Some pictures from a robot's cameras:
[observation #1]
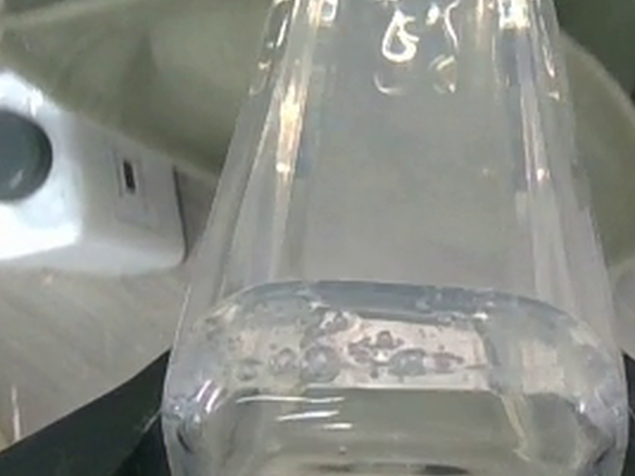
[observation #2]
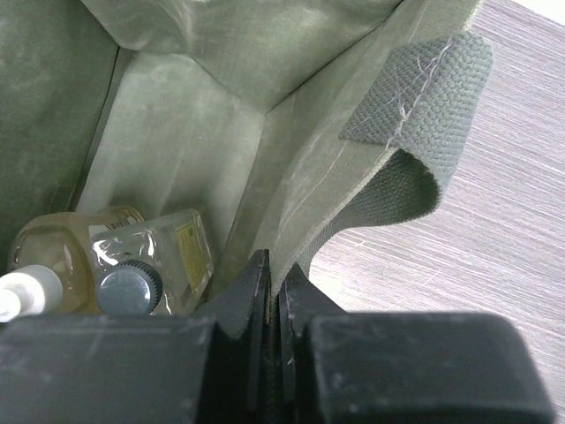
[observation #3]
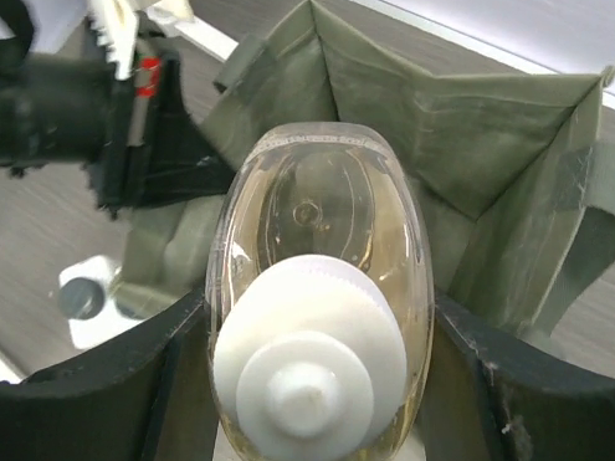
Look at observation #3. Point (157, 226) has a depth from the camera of 31 cm.
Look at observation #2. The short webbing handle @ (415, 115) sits 9 cm from the camera.
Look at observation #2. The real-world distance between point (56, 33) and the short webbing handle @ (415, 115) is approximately 27 cm.
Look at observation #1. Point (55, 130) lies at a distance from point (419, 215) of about 29 cm.
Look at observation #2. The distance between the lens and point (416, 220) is 38 cm.
